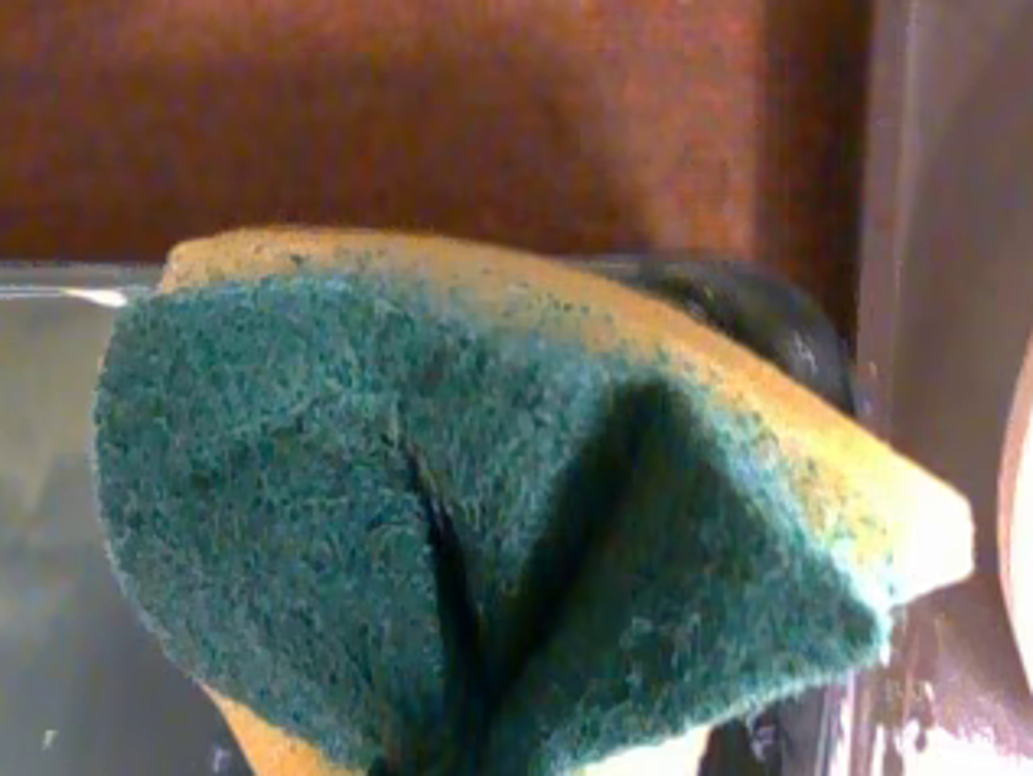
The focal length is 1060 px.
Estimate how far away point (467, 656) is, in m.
0.089
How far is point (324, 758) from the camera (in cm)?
9.3
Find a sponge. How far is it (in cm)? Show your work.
Pixel: (356, 379)
Edges: (145, 616), (885, 636)
Size in the image = √((885 - 145)² + (636 - 616)²) = 740 px
Real size ≈ 6.4 cm
Distance from the camera = focal length × real size / size in the image = 1060 × 6.4 / 740 = 9.2 cm
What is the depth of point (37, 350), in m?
0.176
